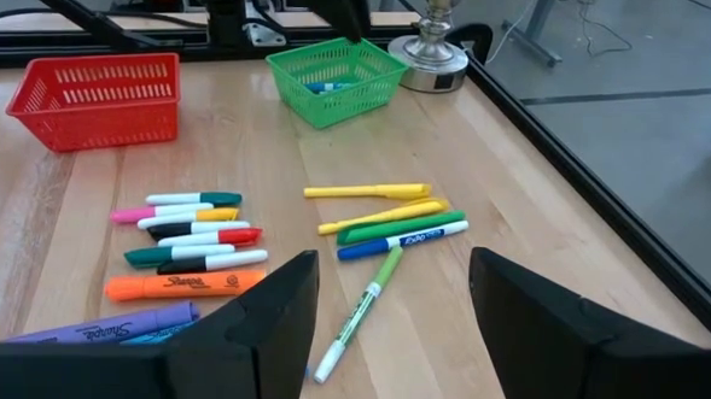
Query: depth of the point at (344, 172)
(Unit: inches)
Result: 16.9 in
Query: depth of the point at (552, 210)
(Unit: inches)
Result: 16.6 in
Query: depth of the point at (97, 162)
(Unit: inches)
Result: 15.8 in
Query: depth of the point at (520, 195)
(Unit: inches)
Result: 17.1 in
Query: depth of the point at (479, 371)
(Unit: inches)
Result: 11.3 in
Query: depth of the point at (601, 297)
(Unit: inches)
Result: 13.7 in
